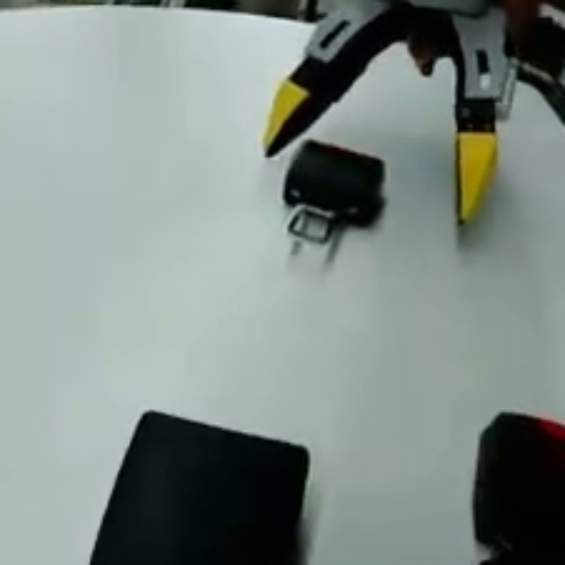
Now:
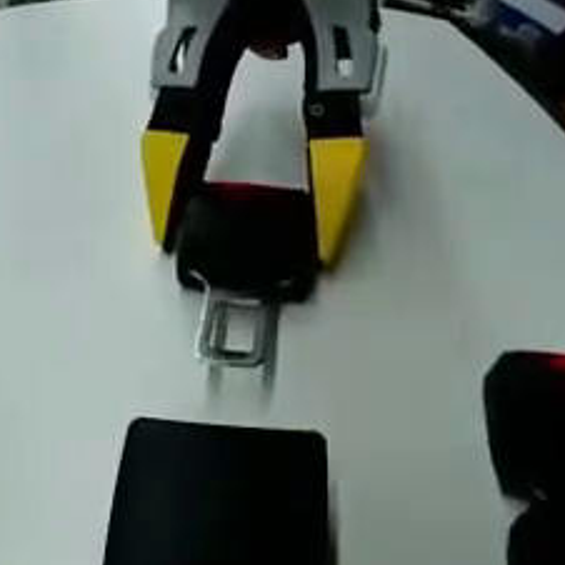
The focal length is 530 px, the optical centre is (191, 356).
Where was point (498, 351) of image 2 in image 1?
[498, 411]
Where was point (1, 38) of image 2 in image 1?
[111, 33]
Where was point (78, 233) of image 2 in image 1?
[145, 233]
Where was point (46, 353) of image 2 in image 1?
[96, 334]
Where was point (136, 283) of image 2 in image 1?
[188, 287]
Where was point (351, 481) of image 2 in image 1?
[340, 496]
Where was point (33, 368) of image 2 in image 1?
[82, 344]
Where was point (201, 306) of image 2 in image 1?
moved
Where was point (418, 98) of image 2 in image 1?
hidden
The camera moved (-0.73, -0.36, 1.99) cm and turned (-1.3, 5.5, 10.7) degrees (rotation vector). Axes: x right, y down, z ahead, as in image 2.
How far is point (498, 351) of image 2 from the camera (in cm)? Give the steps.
Same point in image 1: (498, 411)
Lens distortion: too large to triangulate
Estimated depth ~ 17.8 cm
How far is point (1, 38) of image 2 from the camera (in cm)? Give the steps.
Same point in image 1: (111, 33)
Lens distortion: too large to triangulate
Estimated depth ~ 44.9 cm
